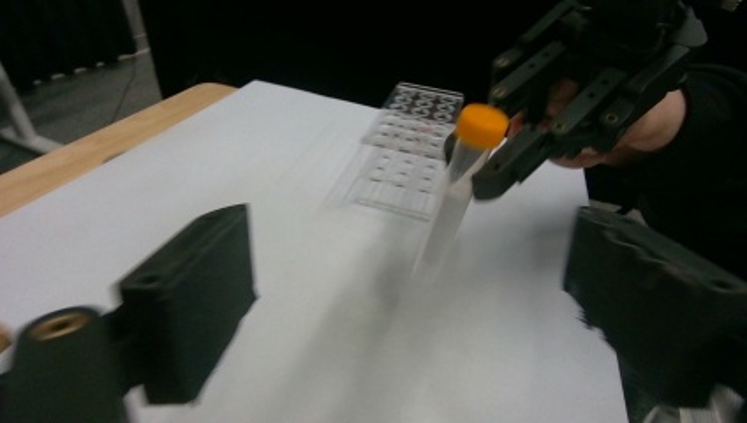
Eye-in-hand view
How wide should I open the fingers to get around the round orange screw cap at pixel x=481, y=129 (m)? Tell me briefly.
About 0.021 meters.

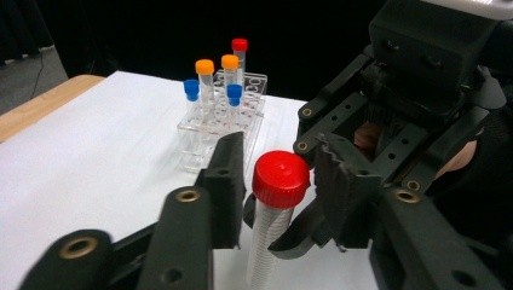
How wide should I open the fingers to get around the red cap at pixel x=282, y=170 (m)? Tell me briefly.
About 0.020 meters.

